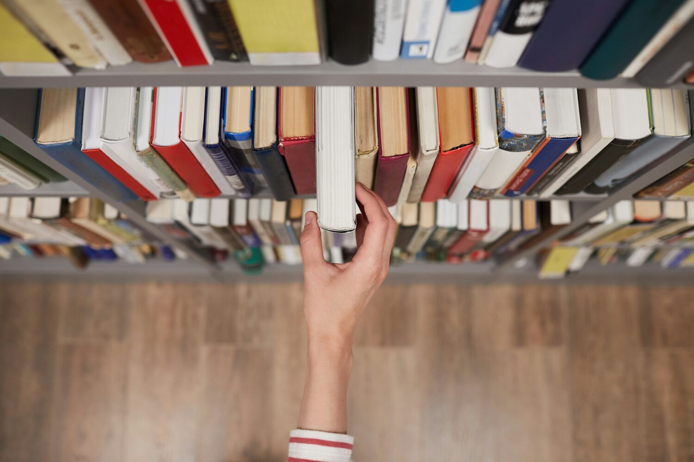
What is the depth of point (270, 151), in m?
0.660
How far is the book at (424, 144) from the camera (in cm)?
67.6
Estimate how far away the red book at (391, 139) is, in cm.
67.1
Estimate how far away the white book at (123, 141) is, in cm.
67.5
